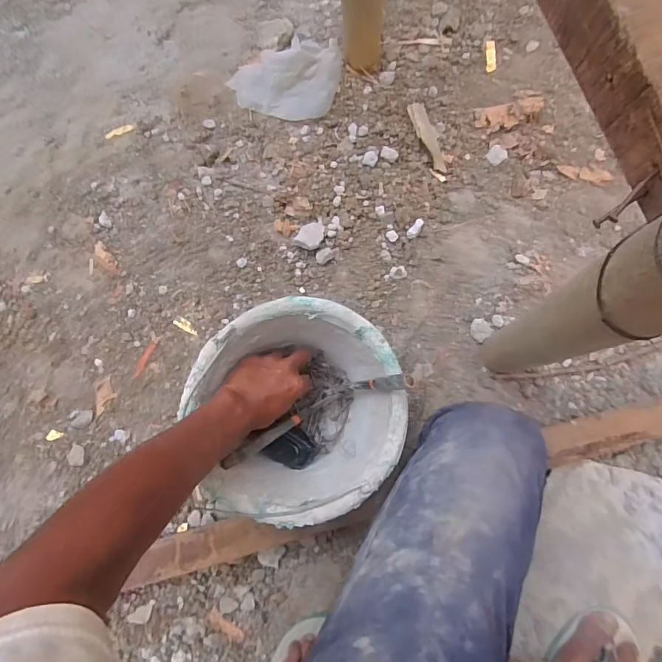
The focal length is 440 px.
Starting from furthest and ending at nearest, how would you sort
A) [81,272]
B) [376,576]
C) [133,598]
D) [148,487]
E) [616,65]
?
1. [81,272]
2. [133,598]
3. [376,576]
4. [148,487]
5. [616,65]

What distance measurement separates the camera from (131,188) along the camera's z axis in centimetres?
73.4

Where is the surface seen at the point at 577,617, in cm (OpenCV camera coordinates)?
(32.5, 37.8, 58.5)

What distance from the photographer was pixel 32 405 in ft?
2.24

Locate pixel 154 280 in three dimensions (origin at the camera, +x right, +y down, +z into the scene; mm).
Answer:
(-287, -82, 720)

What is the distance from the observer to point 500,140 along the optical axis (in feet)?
2.36

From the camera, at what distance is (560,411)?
0.65 meters

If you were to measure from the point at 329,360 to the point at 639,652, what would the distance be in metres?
0.55

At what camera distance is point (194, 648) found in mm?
625

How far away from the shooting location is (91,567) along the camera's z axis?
0.966 ft

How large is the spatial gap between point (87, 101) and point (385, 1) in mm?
540

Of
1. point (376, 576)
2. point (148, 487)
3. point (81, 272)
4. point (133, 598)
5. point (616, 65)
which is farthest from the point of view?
point (81, 272)

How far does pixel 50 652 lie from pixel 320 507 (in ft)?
1.01

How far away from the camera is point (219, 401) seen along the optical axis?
46.2 cm

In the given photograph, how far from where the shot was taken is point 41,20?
2.652 feet

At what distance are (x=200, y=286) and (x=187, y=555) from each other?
39.2cm

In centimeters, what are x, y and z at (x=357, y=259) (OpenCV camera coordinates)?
(4.1, -11.2, 70.0)

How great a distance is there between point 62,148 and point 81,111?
0.07 meters

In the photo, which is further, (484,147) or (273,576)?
(484,147)

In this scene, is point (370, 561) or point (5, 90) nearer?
point (370, 561)

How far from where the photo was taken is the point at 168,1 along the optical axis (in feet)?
2.55

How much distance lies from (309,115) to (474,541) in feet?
2.21

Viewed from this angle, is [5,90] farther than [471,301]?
Yes
